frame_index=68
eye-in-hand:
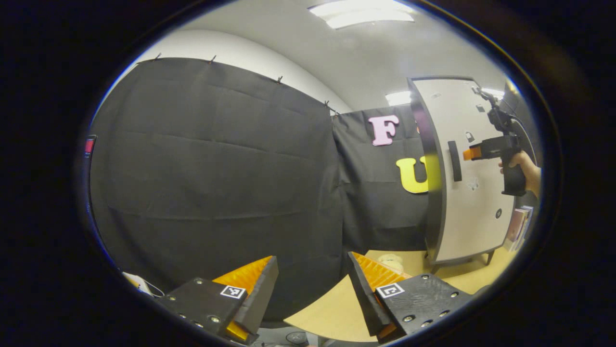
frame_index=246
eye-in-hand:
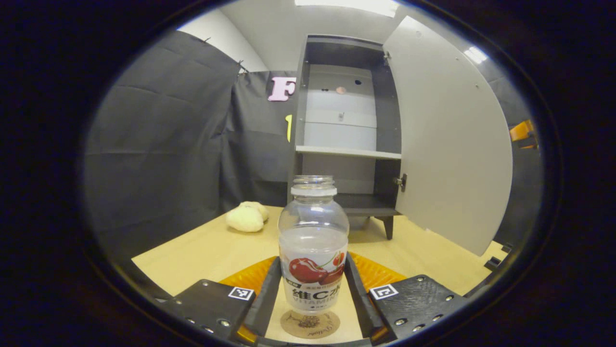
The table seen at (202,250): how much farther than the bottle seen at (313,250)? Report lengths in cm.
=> Roughly 26.0 centimetres.
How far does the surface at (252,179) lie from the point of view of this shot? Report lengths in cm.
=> Roughly 117.8 centimetres.
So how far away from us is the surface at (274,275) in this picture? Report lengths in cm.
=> Roughly 9.9 centimetres.
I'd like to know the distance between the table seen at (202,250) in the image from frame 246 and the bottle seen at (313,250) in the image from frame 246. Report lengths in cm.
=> Roughly 48.4 centimetres.
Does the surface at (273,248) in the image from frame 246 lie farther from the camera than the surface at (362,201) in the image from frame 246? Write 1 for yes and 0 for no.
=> 0
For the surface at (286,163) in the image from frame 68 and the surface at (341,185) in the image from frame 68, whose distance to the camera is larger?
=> The surface at (341,185) in the image from frame 68.
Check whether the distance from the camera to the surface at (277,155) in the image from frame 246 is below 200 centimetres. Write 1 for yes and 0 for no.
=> 1
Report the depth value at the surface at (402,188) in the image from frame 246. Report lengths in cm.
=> Roughly 43.3 centimetres.
